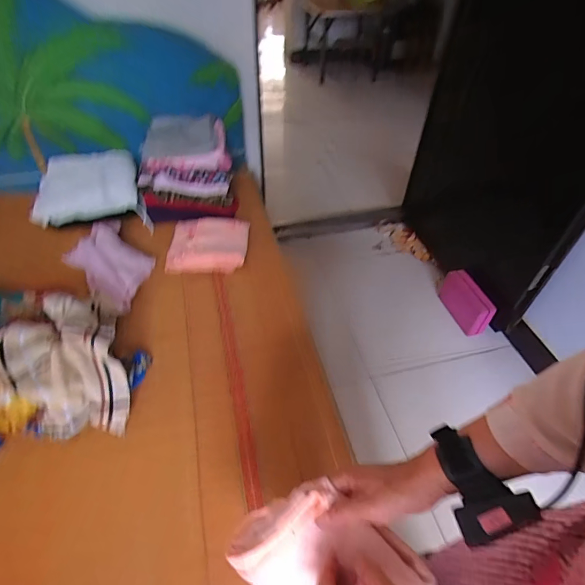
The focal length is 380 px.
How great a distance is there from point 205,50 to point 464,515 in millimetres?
1084

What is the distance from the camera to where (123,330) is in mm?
777

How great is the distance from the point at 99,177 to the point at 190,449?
0.727 meters

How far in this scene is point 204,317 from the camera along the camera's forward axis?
0.791m

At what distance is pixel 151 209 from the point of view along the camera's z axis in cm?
100.1

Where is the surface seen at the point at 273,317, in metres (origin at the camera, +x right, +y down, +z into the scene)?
(-0.041, 0.054, 0.816)

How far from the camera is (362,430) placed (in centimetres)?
124.4

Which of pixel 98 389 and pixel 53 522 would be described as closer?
pixel 53 522

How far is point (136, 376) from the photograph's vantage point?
70.8 centimetres

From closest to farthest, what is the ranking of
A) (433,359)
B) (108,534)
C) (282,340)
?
(108,534) < (282,340) < (433,359)

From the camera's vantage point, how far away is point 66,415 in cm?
62.0

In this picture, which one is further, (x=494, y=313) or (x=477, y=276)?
(x=477, y=276)

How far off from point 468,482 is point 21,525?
60.3 centimetres

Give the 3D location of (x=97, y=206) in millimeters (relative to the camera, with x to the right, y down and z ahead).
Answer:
(-502, -222, 971)

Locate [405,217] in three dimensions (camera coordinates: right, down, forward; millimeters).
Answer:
(578, -386, 1935)

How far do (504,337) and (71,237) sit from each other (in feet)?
4.997

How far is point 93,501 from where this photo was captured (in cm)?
56.6

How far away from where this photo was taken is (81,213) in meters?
0.966

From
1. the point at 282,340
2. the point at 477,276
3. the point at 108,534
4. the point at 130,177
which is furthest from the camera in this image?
the point at 477,276

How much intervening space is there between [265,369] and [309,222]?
4.079 feet

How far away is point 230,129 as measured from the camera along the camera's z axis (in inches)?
48.22

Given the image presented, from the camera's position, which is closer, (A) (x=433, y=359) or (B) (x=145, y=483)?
(B) (x=145, y=483)

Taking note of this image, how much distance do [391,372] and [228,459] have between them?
0.908 meters
